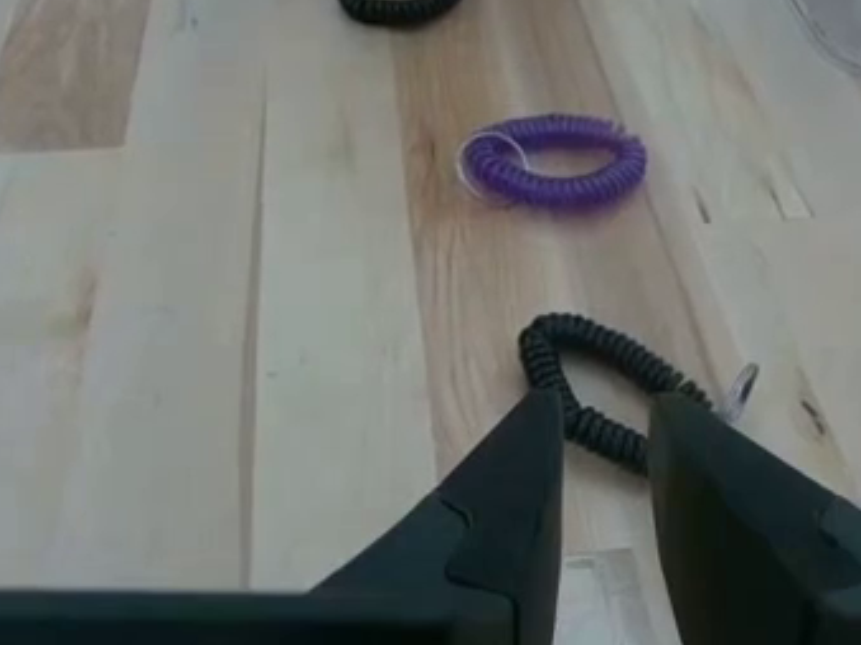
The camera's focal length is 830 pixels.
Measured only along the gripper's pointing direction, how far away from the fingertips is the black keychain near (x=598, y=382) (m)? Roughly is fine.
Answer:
0.10 m
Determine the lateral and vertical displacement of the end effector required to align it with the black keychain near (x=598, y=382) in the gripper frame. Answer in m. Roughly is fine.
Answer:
0.01 m right, 0.05 m down
